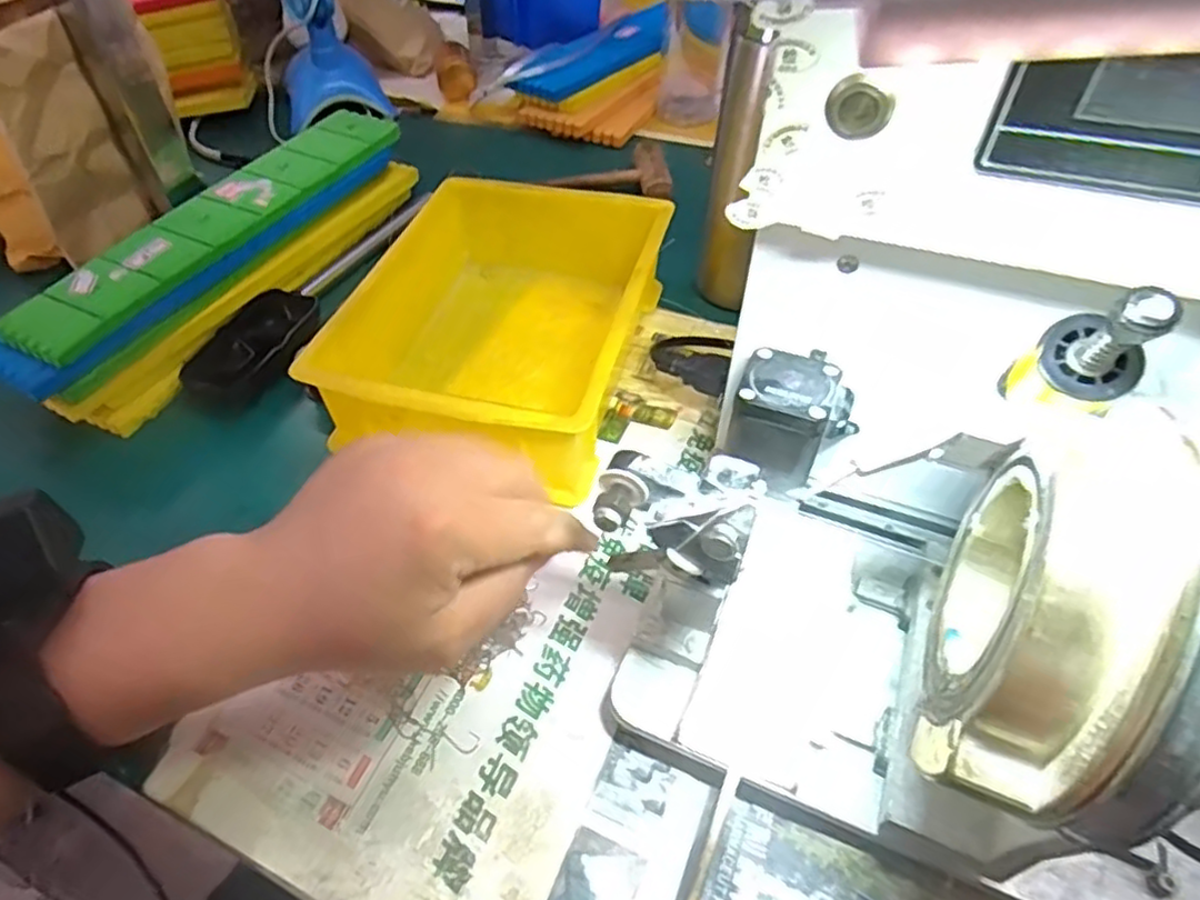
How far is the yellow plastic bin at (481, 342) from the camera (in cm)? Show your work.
Opposite edges: (289, 366), (597, 440)
True span ≈ 21.5 cm
Apparent span = √((597 − 289)² + (440 − 366)²) = 317 px
Focal length ≈ 720 px
Distance = focal length × true span ÷ apparent span = 720 × 21.5 ÷ 317 = 48.8 cm
